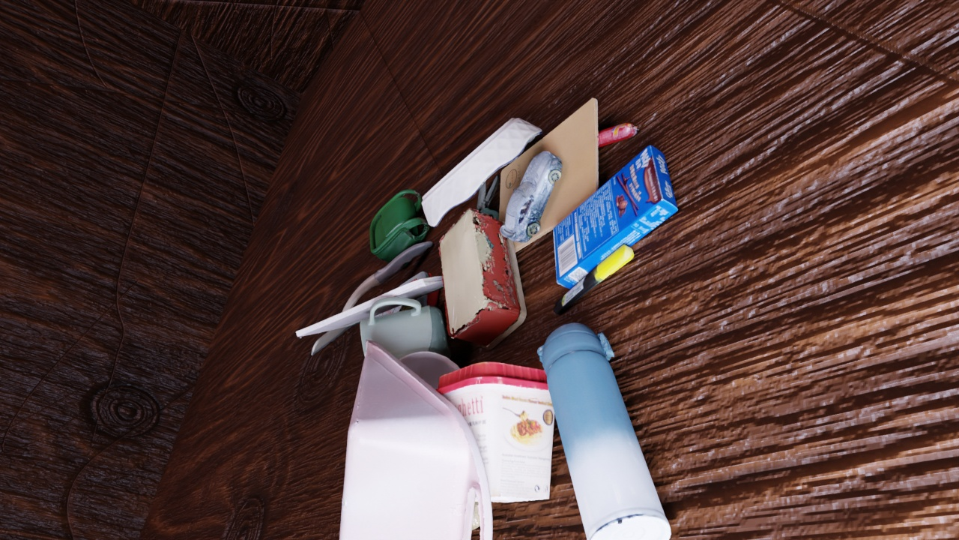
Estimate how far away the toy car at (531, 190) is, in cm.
86.8
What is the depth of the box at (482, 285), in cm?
88.0
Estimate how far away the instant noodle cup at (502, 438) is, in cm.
68.9
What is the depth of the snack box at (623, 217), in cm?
73.8
